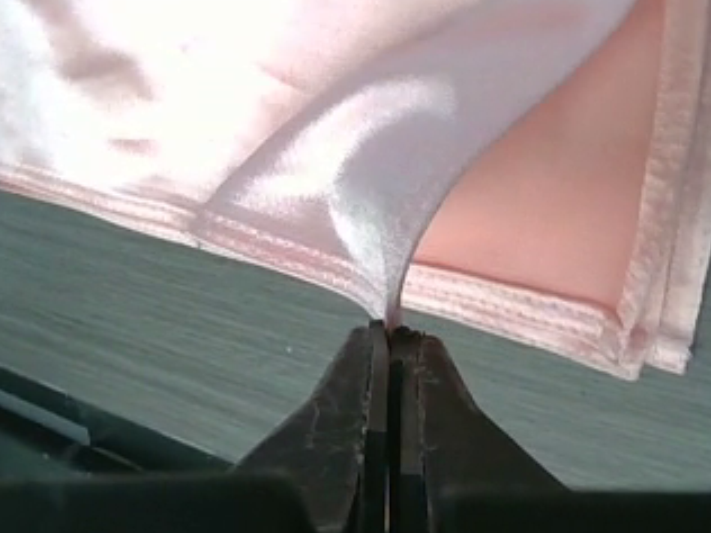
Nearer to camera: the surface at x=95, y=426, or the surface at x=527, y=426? Going with the surface at x=527, y=426.
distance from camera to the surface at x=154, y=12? Somewhere near 0.234 m.
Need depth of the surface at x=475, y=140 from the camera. It's 0.189 m away.
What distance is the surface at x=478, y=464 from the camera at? The surface at x=478, y=464 sits about 0.087 m away.
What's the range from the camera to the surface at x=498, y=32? About 0.176 m from the camera.
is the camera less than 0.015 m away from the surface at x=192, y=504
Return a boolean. false
